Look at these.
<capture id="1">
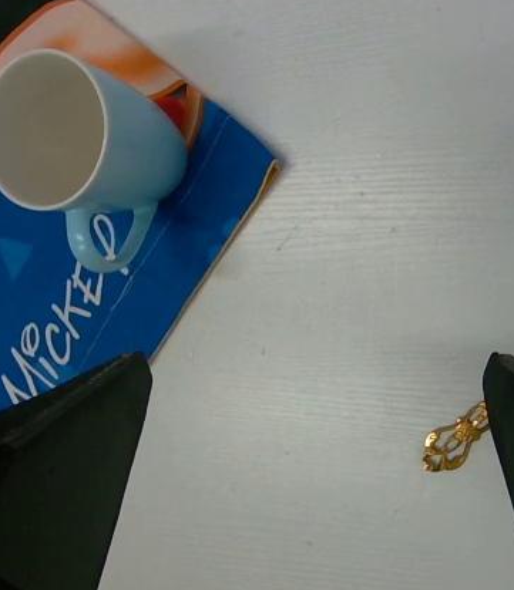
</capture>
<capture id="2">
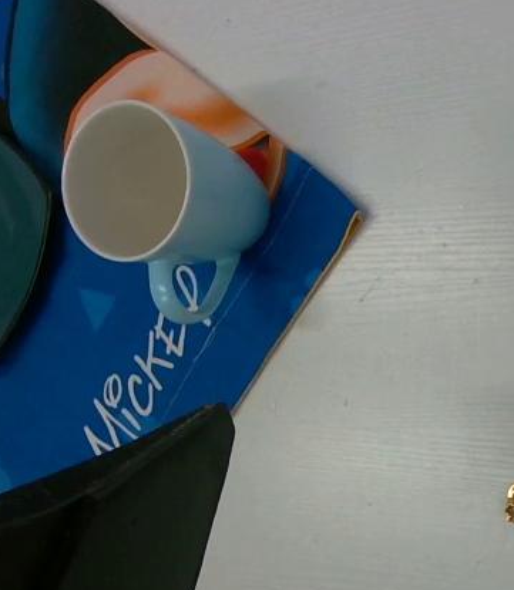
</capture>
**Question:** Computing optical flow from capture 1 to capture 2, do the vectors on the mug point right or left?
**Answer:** Right

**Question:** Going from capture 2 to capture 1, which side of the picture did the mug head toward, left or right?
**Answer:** Left

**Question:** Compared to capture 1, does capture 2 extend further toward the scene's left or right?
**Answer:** Left

